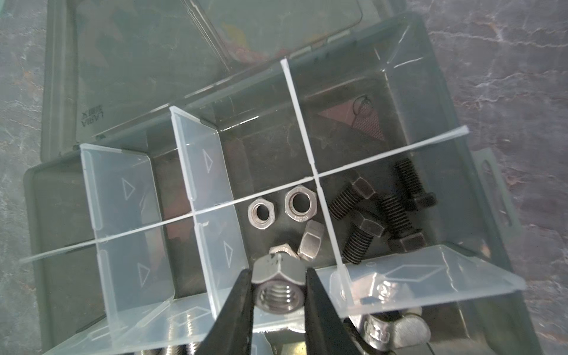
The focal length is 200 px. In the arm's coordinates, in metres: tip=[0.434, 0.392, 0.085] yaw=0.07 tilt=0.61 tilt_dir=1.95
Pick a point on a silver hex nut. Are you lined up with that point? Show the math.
Silver hex nut: pixel (280, 291)
Going straight down, the gripper lands at: (276, 283)
Gap right in the image ≈ 0.004 m
Gap up in the image ≈ 0.001 m
Image right, in the arm's axes = (cos(yaw), sin(yaw)) = (cos(0.07), sin(0.07)) = (0.998, 0.070)
Image up, in the arm's axes = (-sin(yaw), cos(yaw)) = (-0.070, 0.998)
Move = gap right · image right + gap up · image up = 0.004 · (0.998, 0.070) + 0.001 · (-0.070, 0.998) = (0.004, 0.001) m
Goal = tip + move = (0.434, 0.392) + (0.004, 0.001) = (0.438, 0.393) m
Length of the move = √(0.004² + 0.001²) = 0.004 m
Lined up (within 0.02 m)? 0.004 < 0.02, so yes
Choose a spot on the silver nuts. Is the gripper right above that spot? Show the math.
Silver nuts: pixel (260, 215)
Going straight down, the gripper lands at: (276, 283)
Gap right in the image ≈ -0.025 m
Gap up in the image ≈ 0.024 m
Image right, in the arm's axes = (cos(yaw), sin(yaw)) = (cos(0.07), sin(0.07)) = (0.998, 0.070)
Image up, in the arm's axes = (-sin(yaw), cos(yaw)) = (-0.070, 0.998)
Move = gap right · image right + gap up · image up = -0.025 · (0.998, 0.070) + 0.024 · (-0.070, 0.998) = (-0.027, 0.022) m
Goal = tip + move = (0.434, 0.392) + (-0.027, 0.022) = (0.407, 0.414) m
Length of the move = √((-0.027)² + 0.022²) = 0.035 m
Lined up (within 0.02 m)? 0.035 ≥ 0.02, so no
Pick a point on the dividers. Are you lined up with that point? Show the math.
Dividers: pixel (203, 159)
Going straight down, the gripper lands at: (276, 283)
Gap right in the image ≈ -0.058 m
Gap up in the image ≈ 0.062 m
Image right, in the arm's axes = (cos(yaw), sin(yaw)) = (cos(0.07), sin(0.07)) = (0.998, 0.070)
Image up, in the arm's axes = (-sin(yaw), cos(yaw)) = (-0.070, 0.998)
Move = gap right · image right + gap up · image up = -0.058 · (0.998, 0.070) + 0.062 · (-0.070, 0.998) = (-0.062, 0.058) m
Goal = tip + move = (0.434, 0.392) + (-0.062, 0.058) = (0.372, 0.450) m
Length of the move = √((-0.062)² + 0.058²) = 0.085 m
Lined up (within 0.02 m)? 0.085 ≥ 0.02, so no
